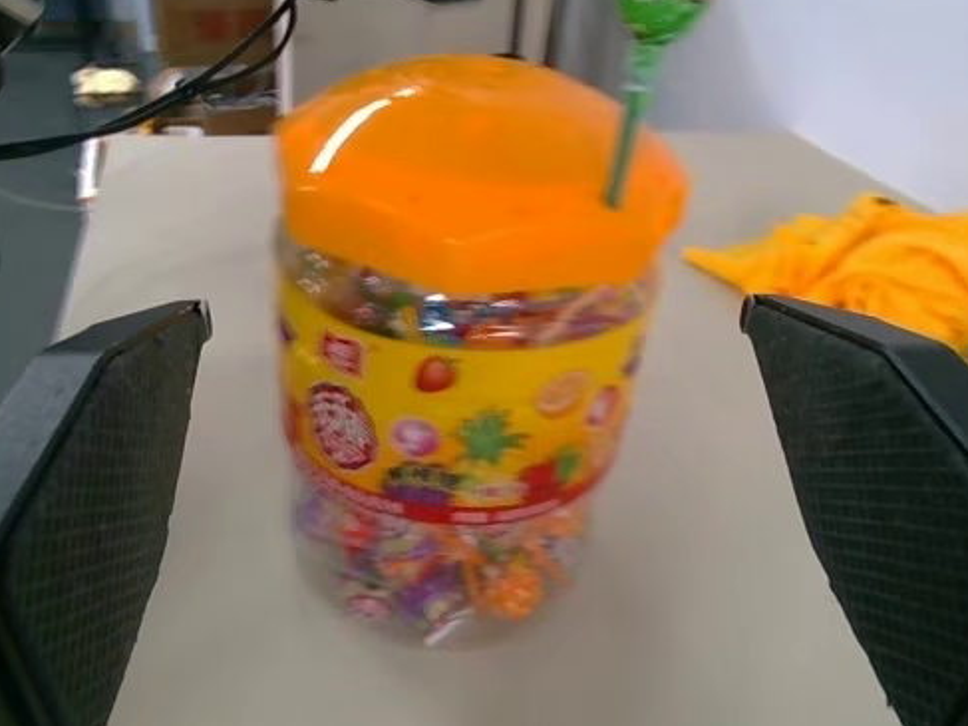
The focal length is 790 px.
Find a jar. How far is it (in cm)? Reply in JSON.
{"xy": [466, 295], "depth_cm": 23.1}
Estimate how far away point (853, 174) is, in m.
0.841
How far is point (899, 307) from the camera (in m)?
0.540
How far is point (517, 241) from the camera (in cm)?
22.6
